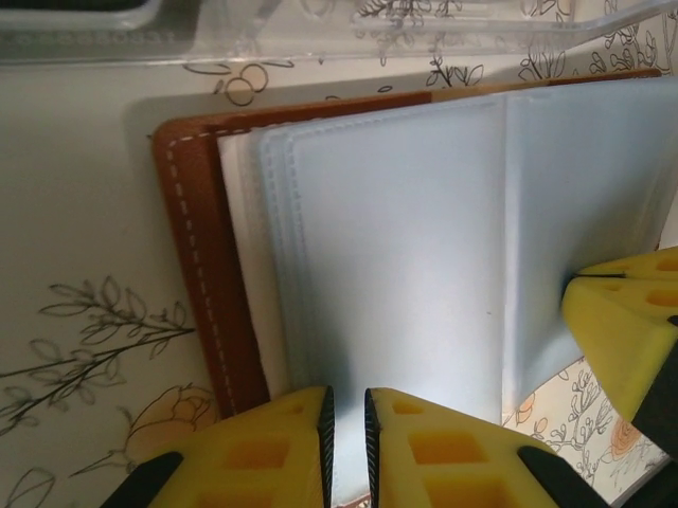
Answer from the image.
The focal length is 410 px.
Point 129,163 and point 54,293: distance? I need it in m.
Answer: 0.025
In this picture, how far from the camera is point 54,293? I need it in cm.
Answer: 6.8
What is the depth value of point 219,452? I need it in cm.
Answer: 6.5
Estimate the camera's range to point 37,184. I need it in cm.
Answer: 6.3
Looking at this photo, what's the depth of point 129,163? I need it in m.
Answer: 0.069
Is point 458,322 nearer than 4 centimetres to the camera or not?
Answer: No
